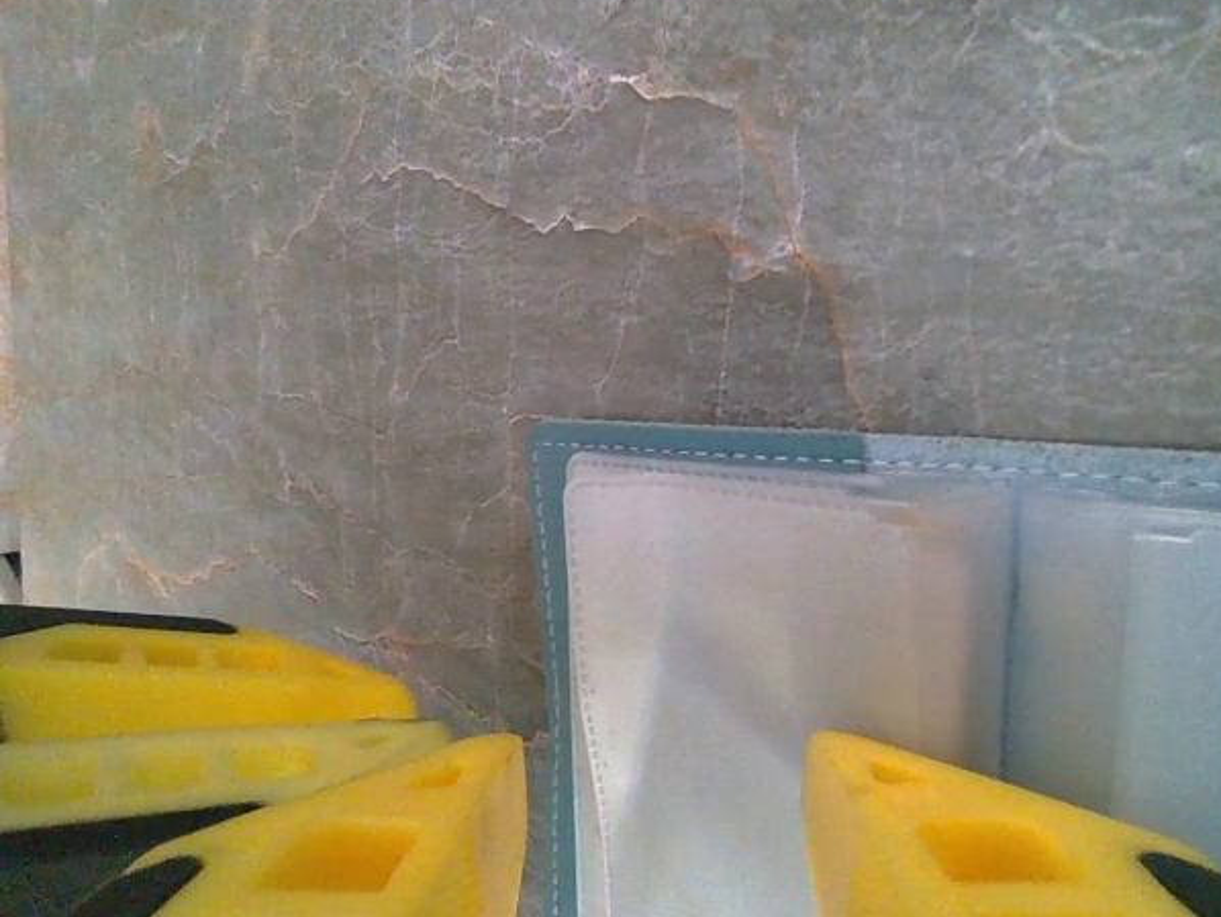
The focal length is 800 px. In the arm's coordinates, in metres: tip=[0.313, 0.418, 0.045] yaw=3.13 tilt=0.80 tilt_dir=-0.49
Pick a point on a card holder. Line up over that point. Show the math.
Card holder: pixel (776, 599)
Where the gripper would land: (752, 722)
Gap right in the picture ≈ 0.004 m
Gap up in the picture ≈ 0.018 m
Picture right, in the arm's axes = (cos(yaw), sin(yaw)) = (cos(3.13), sin(3.13)) = (-1.000, 0.012)
Picture up, in the arm's axes = (-sin(yaw), cos(yaw)) = (-0.012, -1.000)
Move = gap right × picture right + gap up × picture up = 0.004 × (-1.000, 0.012) + 0.018 × (-0.012, -1.000) = (-0.004, -0.018) m
New position = tip + move = (0.313, 0.418) + (-0.004, -0.018) = (0.309, 0.400) m
Distance to move = √((-0.004)² + (-0.018)²) = 0.018 m
Lined up before the move (within 0.02 m)? 0.018 < 0.02, so yes
